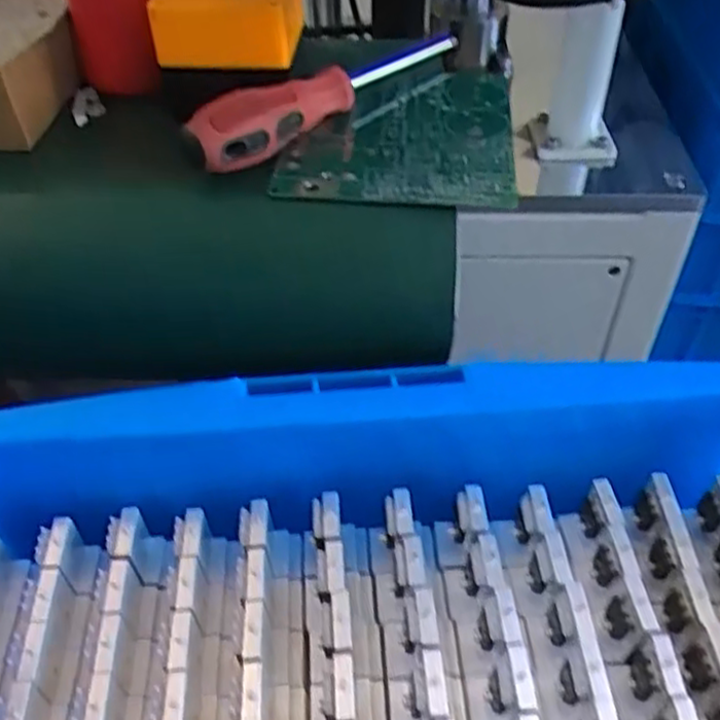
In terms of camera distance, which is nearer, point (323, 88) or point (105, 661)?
point (105, 661)

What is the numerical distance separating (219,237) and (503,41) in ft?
1.439

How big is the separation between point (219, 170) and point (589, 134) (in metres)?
0.356

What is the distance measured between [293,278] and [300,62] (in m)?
0.145

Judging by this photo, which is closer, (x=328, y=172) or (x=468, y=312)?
(x=328, y=172)

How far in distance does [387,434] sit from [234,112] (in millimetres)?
179

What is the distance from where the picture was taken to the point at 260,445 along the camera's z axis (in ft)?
1.146

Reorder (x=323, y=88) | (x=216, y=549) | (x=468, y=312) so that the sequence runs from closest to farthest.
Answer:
(x=216, y=549)
(x=323, y=88)
(x=468, y=312)

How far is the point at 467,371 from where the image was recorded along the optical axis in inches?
14.13

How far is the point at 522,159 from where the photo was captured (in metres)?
0.585

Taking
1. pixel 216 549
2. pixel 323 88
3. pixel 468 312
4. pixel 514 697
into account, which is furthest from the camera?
pixel 468 312

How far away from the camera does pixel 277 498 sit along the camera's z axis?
0.370m

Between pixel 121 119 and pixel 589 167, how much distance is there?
0.381 metres

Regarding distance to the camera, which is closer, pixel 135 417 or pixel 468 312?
pixel 135 417

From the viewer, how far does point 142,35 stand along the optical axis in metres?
0.379

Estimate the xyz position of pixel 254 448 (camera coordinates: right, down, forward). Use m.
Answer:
(-0.050, 0.042, 0.350)

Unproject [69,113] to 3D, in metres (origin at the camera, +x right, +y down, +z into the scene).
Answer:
(-0.171, -0.145, 0.432)

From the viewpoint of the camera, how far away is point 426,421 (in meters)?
0.349

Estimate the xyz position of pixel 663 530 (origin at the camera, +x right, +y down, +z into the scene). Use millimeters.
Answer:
(145, 81, 350)

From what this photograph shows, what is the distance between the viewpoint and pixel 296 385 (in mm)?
359

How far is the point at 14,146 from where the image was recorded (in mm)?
407

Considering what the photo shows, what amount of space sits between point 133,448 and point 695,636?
262 millimetres

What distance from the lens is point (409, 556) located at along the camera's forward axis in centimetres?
33.1
